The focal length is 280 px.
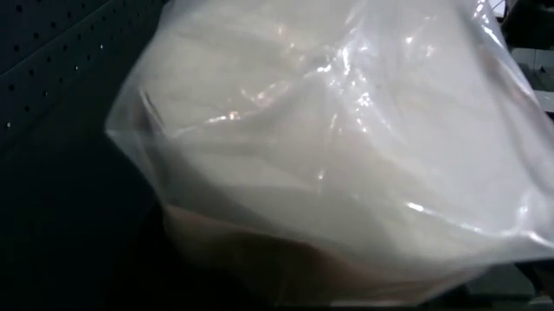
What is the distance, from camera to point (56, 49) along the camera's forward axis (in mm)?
309

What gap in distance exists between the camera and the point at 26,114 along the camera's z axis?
0.28m

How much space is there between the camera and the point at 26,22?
0.28 m

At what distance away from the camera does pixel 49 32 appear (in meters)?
0.30

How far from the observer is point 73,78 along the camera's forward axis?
33.0 centimetres

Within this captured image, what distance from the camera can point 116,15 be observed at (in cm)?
38.8

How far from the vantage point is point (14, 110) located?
0.27m

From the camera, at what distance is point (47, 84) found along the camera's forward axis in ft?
0.99
